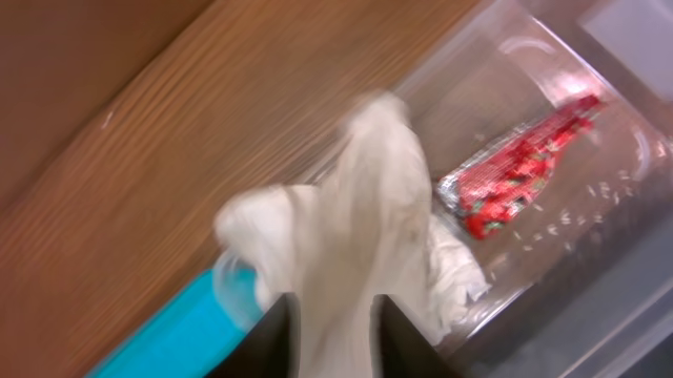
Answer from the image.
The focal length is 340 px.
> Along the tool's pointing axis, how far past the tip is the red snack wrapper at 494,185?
Approx. 0.160 m
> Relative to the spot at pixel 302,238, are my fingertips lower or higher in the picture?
Lower
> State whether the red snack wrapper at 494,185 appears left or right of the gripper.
Right
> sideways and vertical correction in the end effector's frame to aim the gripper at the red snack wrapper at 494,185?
Right 0.119 m, down 0.032 m
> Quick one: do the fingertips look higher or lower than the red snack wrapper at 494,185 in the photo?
Lower
